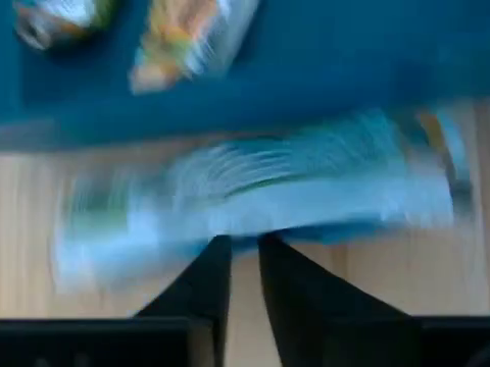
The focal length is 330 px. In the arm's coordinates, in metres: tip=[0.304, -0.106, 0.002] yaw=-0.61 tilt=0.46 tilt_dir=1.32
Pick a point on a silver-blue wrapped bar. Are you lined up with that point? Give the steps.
Silver-blue wrapped bar: pixel (290, 189)
Going straight down, the gripper lands at: (241, 244)
Gap right in the image ≈ 0.015 m
Gap up in the image ≈ 0.017 m
Image right, in the arm's axes = (cos(yaw), sin(yaw)) = (cos(-0.61), sin(-0.61)) = (0.820, -0.573)
Image up, in the arm's axes = (-sin(yaw), cos(yaw)) = (0.573, 0.820)
Move = gap right × image right + gap up × image up = 0.015 × (0.820, -0.573) + 0.017 × (0.573, 0.820) = (0.022, 0.005) m
Goal = tip + move = (0.304, -0.106) + (0.022, 0.005) = (0.326, -0.101) m
Length of the move = √(0.022² + 0.005²) = 0.023 m
Lined up (within 0.02 m)? 0.023 ≥ 0.02, so no
